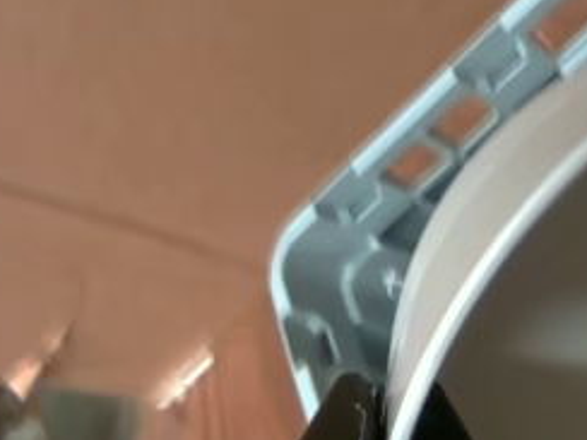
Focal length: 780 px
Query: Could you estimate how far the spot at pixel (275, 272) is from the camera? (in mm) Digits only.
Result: 380
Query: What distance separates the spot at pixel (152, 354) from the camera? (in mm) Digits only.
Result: 551
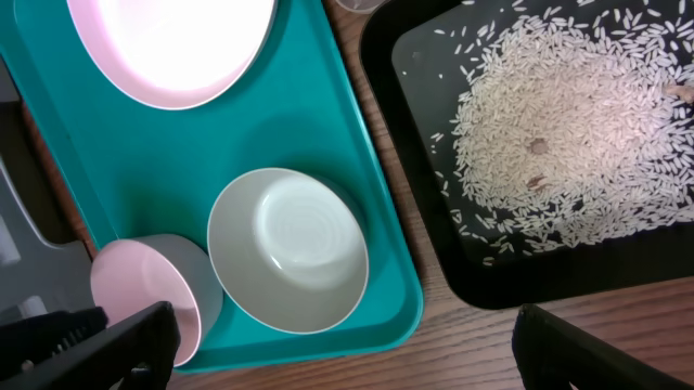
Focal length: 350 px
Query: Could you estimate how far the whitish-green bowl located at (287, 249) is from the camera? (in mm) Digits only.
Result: 289
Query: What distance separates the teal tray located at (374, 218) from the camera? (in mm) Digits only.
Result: 260
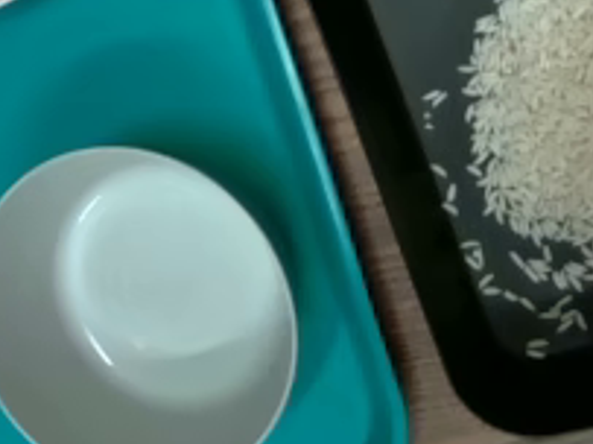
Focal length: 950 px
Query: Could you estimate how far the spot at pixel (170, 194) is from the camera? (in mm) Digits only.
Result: 352
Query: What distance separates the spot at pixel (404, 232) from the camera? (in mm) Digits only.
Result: 326
